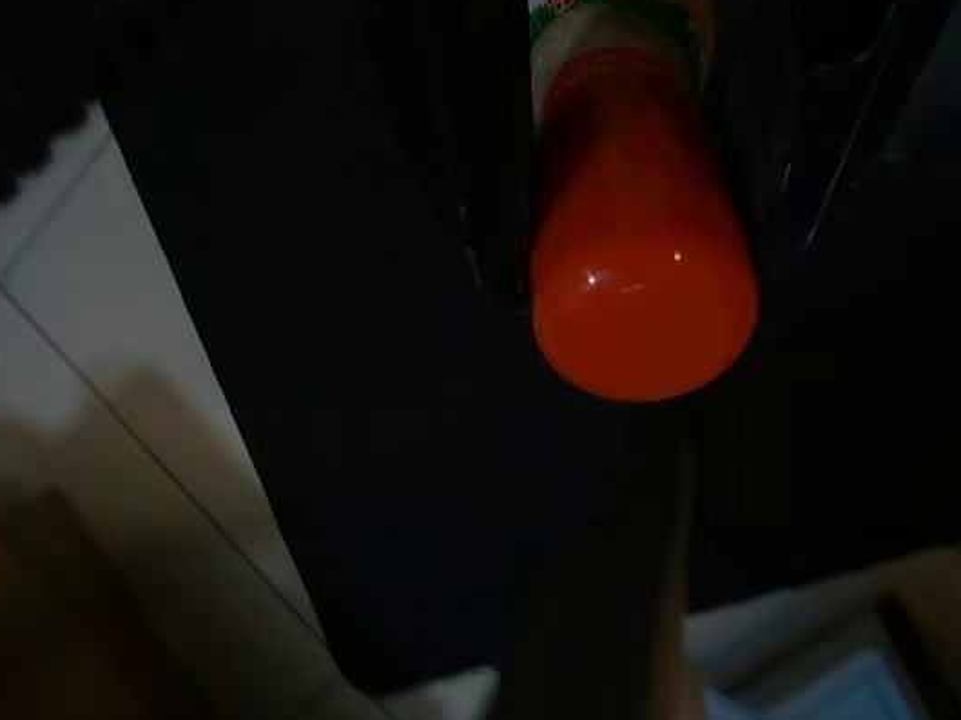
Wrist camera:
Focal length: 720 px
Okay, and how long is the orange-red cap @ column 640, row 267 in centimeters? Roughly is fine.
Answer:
4 cm
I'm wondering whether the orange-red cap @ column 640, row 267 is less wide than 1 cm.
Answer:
no
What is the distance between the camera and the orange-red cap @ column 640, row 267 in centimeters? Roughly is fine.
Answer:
7 cm
